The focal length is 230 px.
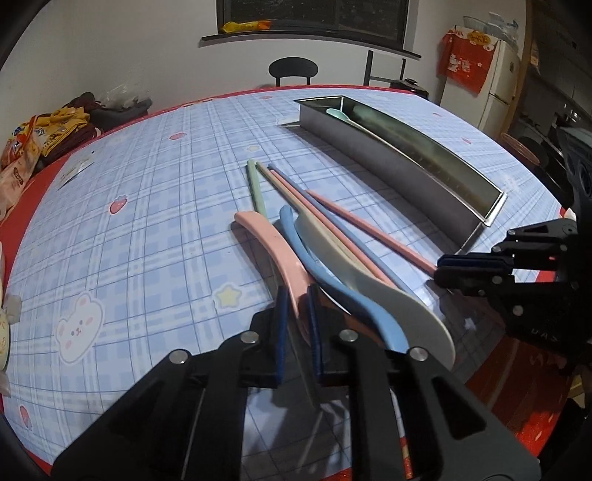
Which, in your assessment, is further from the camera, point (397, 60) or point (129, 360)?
point (397, 60)

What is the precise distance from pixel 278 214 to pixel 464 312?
6.61 inches

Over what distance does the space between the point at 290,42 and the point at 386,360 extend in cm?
140.8

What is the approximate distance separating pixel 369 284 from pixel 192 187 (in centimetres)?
18.6

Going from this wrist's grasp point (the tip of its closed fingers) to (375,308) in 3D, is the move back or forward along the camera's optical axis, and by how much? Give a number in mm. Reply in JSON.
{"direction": "back", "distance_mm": 21}

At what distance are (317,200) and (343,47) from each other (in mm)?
1438

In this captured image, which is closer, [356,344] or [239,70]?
[356,344]

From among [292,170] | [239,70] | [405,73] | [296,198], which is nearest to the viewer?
[296,198]

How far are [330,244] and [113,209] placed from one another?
22.8 centimetres

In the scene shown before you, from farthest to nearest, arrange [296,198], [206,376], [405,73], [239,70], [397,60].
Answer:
[405,73] > [397,60] > [239,70] > [296,198] > [206,376]

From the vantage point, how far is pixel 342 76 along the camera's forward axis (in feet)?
3.87

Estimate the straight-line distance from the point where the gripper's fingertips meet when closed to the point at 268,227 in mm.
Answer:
51

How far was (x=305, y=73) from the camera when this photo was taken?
3.022ft

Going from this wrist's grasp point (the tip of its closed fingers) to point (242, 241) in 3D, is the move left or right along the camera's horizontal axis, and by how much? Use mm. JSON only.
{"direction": "left", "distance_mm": 40}

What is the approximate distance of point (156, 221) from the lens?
177 millimetres

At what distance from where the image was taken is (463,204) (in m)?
0.14

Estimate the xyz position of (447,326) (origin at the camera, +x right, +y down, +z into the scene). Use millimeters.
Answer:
(104, 61, 122)

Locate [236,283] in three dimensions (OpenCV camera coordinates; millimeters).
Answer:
(-39, 30, 143)

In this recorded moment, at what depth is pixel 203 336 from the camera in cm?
11.8

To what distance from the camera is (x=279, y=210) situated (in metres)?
0.19

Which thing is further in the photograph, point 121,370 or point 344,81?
point 344,81

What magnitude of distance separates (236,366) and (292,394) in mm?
58

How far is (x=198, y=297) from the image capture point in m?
0.14

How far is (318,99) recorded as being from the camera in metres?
0.29

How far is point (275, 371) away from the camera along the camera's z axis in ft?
0.22

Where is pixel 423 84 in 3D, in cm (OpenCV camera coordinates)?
(109.1, -130.7, 139.1)

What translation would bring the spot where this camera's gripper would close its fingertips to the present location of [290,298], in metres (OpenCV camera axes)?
(-0.003, -0.002, -0.011)
